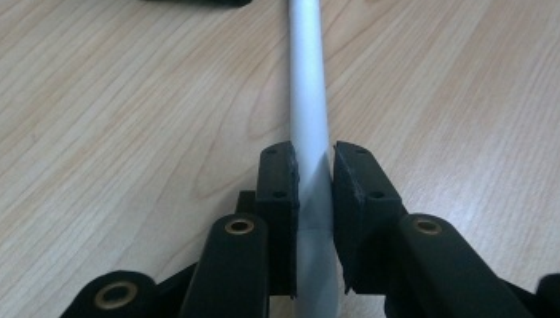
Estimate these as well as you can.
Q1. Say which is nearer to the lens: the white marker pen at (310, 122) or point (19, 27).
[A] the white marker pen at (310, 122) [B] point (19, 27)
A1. A

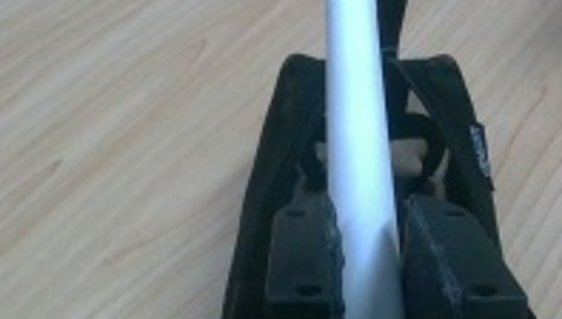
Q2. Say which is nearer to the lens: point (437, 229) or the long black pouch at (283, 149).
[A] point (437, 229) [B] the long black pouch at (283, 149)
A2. A

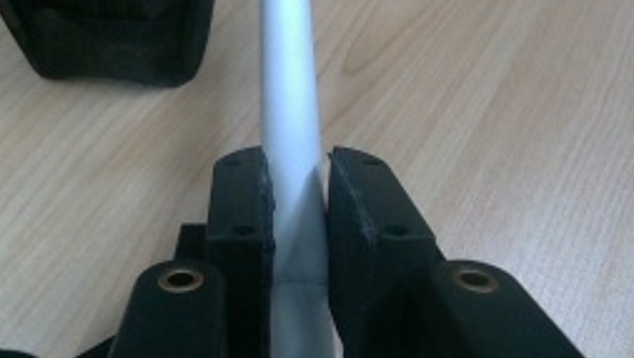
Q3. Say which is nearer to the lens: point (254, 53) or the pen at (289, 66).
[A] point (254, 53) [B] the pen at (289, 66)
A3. B

